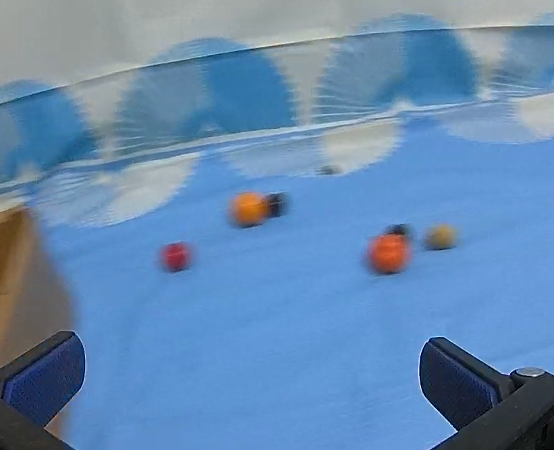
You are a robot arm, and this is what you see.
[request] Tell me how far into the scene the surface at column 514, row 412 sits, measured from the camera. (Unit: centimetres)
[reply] 7.6 centimetres.
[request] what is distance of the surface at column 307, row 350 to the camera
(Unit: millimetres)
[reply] 457 millimetres.
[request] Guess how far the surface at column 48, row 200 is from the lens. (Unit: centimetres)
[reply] 74.5 centimetres.
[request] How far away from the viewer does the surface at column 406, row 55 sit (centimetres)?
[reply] 74.5 centimetres.
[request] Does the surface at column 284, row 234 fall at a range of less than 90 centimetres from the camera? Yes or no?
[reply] Yes.
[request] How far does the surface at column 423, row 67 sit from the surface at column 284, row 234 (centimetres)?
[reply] 37.1 centimetres.
